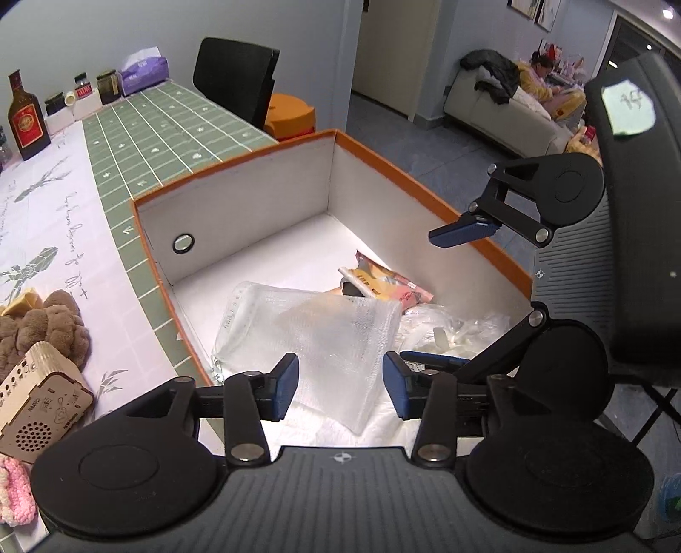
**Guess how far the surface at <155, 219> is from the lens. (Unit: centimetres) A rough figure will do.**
23 centimetres

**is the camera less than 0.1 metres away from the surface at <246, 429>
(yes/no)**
yes

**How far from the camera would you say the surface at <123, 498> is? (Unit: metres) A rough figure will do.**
0.04 metres

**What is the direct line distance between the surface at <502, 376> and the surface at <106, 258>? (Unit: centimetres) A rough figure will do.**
41 centimetres

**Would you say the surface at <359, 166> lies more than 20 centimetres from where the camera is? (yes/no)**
yes

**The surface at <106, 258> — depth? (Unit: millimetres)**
310 millimetres

